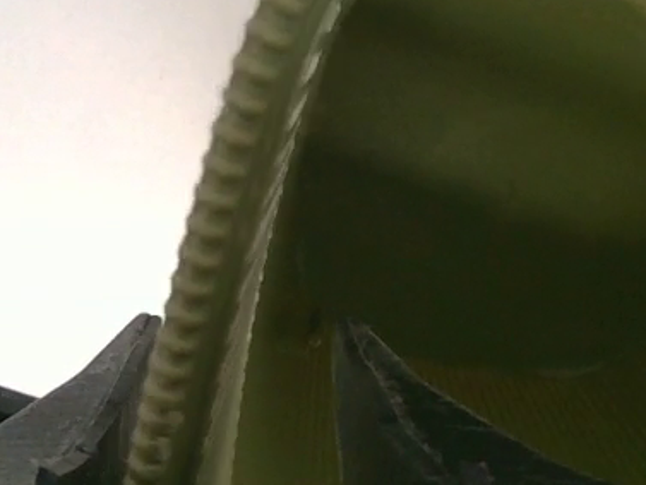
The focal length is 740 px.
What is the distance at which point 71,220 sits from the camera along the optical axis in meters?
0.369

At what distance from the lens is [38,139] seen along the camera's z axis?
355 millimetres

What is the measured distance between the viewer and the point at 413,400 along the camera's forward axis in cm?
10.0

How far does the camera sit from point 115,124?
0.356 metres

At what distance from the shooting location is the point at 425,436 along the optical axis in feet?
0.287

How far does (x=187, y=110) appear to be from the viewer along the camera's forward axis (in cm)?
35.5

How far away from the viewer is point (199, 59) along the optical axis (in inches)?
13.71

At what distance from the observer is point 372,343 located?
0.125 meters

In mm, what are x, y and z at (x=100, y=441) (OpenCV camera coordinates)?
(-26, 23, 83)

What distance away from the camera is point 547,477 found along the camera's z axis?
0.075 meters
